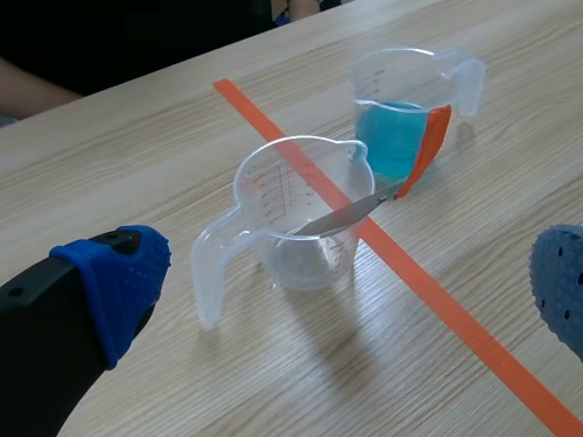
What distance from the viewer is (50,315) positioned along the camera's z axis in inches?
3.06

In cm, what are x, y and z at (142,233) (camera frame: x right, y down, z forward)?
(-3.3, 0.3, 10.2)

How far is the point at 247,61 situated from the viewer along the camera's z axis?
0.558 m

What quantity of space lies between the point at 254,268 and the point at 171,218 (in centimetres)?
9.3

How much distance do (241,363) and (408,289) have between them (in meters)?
0.136

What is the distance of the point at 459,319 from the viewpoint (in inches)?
12.98

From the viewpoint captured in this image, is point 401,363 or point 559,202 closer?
point 401,363

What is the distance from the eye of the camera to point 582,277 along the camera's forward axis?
0.087 meters

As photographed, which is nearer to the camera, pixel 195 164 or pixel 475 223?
pixel 475 223

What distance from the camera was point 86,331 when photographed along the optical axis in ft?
0.287

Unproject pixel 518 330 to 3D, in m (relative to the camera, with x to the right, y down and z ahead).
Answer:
(0.164, 0.081, 0.322)

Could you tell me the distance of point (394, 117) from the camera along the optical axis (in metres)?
0.365

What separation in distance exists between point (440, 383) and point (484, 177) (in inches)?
8.17

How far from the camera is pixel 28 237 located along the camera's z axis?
0.397 m

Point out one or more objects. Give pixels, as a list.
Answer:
- red-handled blade (425, 152)

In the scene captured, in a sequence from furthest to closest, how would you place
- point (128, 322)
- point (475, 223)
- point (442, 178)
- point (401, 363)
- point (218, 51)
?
point (218, 51) → point (442, 178) → point (475, 223) → point (401, 363) → point (128, 322)

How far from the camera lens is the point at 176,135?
1.557 feet

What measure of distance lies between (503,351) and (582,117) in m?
0.302
